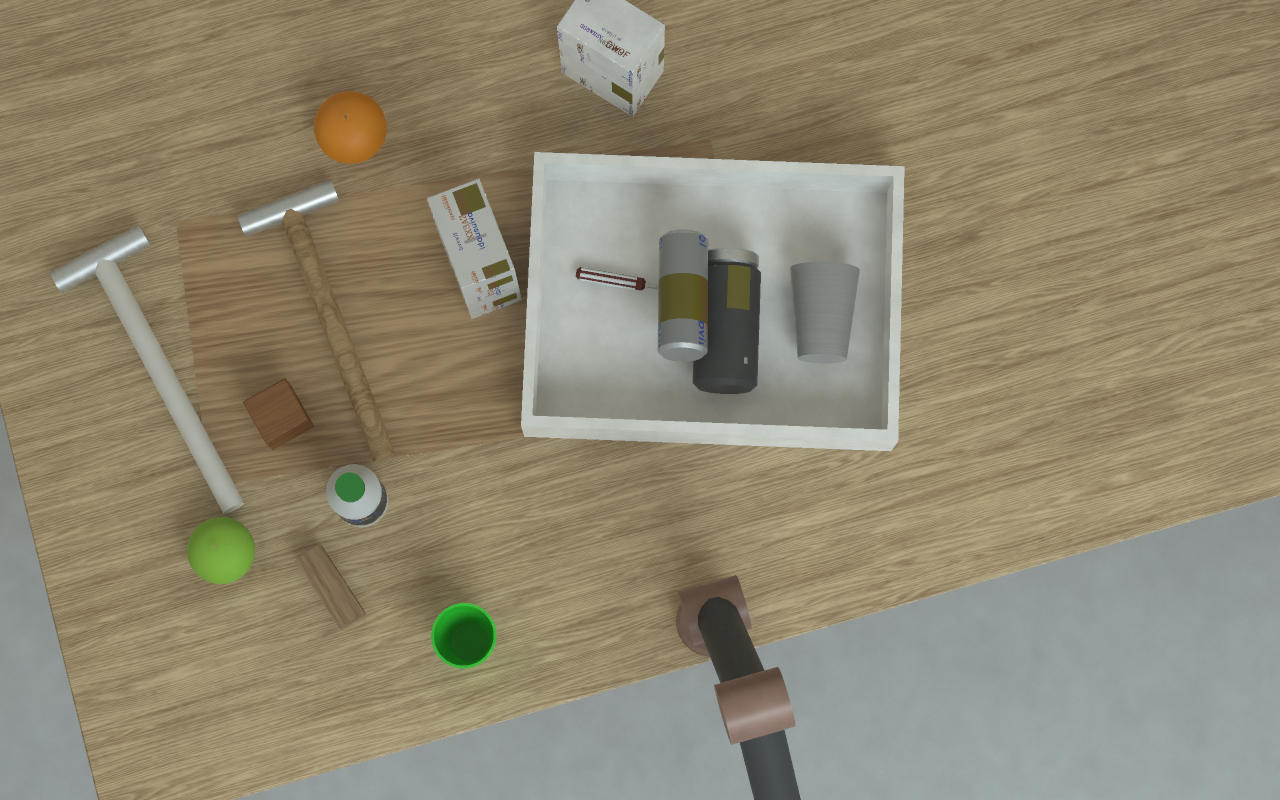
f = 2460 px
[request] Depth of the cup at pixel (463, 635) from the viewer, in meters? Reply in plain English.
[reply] Looking through the camera, the cup at pixel (463, 635) is about 2.6 m away.
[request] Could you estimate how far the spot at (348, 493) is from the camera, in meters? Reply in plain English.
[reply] The spot at (348, 493) sits 2.6 m from the camera.
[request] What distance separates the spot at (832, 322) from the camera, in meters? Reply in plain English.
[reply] The spot at (832, 322) lies at roughly 2.6 m from the camera.
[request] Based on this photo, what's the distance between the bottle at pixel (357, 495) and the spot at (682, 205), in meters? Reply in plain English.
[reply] Going straight from the bottle at pixel (357, 495) to the spot at (682, 205) covers 0.5 m.
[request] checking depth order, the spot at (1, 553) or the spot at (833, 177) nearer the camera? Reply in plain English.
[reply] Between the spot at (1, 553) and the spot at (833, 177), the one that comes first in depth is the spot at (833, 177).
